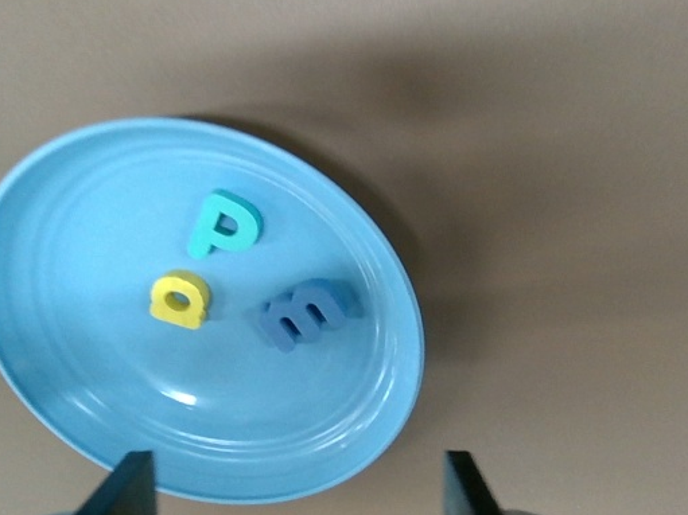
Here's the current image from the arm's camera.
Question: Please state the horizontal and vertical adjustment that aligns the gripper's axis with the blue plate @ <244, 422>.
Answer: Left 3.6 cm, then down 2.7 cm

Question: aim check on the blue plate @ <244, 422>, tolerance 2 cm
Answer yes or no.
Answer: No

